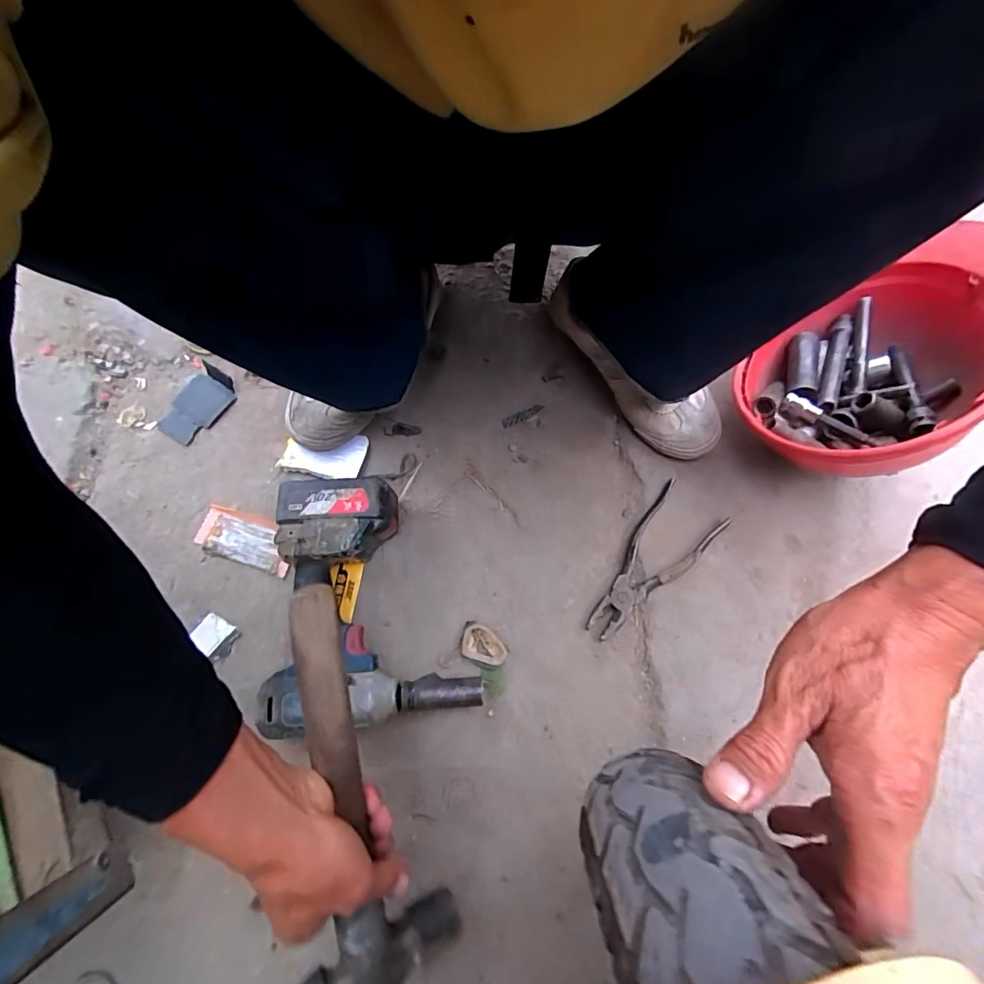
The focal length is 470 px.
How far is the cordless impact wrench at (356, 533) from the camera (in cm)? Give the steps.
Edges: (369, 476), (369, 726)
Physical size across the line of sight ≈ 25.3 cm
Size in pixels = 726 − 476 = 250 px
Distance from the camera = focal length × physical size / size in pixels = 470 × 25.3 / 250 = 47.6 cm
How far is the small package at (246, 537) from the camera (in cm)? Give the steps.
Edges: (194, 536), (288, 568)
Physical size across the line of sight ≈ 11.1 cm
Size in pixels = √((288 − 194)² + (568 − 536)²) = 99 px
Distance from the camera = focal length × physical size / size in pixels = 470 × 11.1 / 99 = 52.7 cm
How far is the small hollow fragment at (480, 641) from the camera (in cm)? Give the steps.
Edges: (459, 647), (506, 647)
Physical size across the line of sight ≈ 4.9 cm
Size in pixels = 506 − 459 = 47 px
Distance from the camera = focal length × physical size / size in pixels = 470 × 4.9 / 47 = 49.0 cm
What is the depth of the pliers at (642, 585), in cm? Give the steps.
Edges: (586, 630), (730, 520)
Physical size across the line of sight ≈ 20.1 cm
Size in pixels = √((730 − 586)² + (630 − 520)²) = 181 px
Distance from the camera = focal length × physical size / size in pixels = 470 × 20.1 / 181 = 52.2 cm
